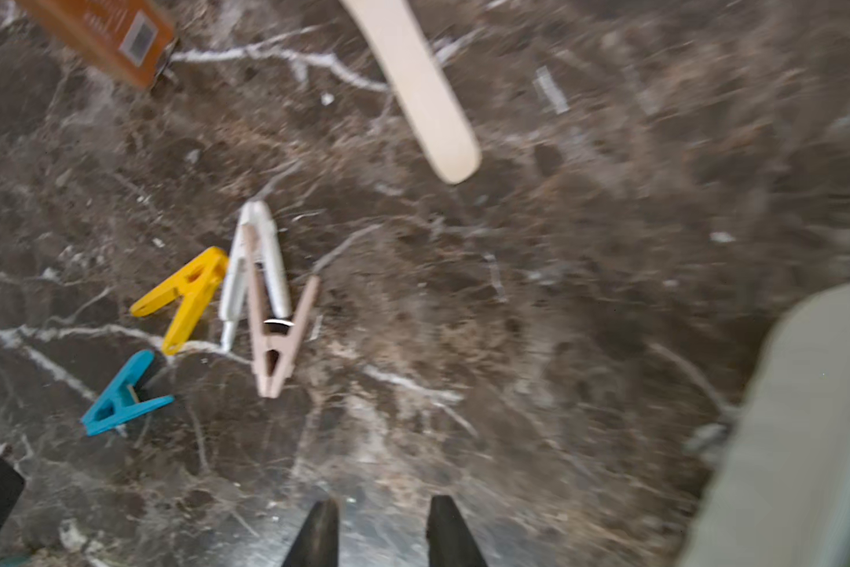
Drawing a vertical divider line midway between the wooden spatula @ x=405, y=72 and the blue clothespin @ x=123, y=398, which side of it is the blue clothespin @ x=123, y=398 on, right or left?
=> left
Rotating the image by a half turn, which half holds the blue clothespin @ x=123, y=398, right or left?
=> right
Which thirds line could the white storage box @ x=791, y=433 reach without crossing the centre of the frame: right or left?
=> right
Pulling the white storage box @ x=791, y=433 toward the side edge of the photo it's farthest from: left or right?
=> left
